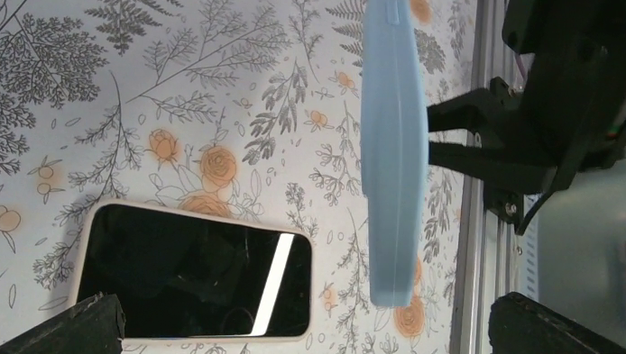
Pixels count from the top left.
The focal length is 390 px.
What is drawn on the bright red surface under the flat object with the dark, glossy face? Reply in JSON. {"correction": "The surface is not bright red; it is whitish or pale grey.", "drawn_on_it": "leafy sprigs and orange flowers"}
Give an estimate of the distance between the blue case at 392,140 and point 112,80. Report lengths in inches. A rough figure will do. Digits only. 8
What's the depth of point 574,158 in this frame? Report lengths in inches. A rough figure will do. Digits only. 7
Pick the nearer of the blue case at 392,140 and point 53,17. blue case at 392,140
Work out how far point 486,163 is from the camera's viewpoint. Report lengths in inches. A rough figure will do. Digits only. 7
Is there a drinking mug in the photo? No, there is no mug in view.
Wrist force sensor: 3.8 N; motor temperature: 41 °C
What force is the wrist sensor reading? 3.8 N
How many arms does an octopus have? An octopus has eight arms.
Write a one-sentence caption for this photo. A black gripper holds a long light blue object above a plant-patterned surface.
